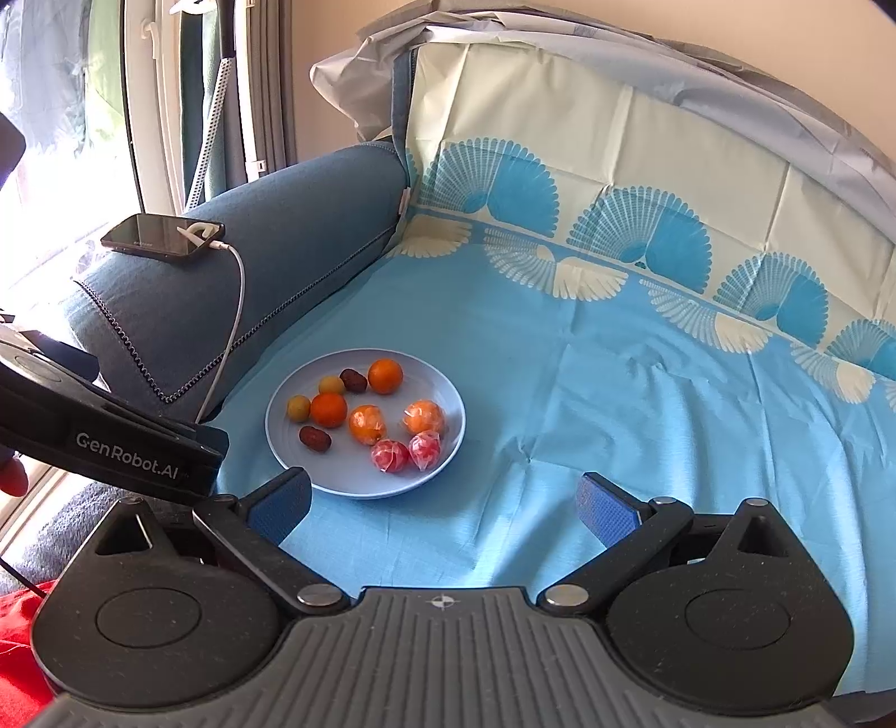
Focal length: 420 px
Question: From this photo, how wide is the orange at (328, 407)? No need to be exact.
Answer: 4 cm

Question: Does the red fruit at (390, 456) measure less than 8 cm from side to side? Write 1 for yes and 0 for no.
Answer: 1

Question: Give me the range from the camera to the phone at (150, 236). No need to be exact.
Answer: 37 cm

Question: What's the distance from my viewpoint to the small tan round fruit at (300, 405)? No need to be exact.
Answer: 41 cm

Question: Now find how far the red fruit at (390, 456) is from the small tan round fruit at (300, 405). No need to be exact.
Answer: 11 cm

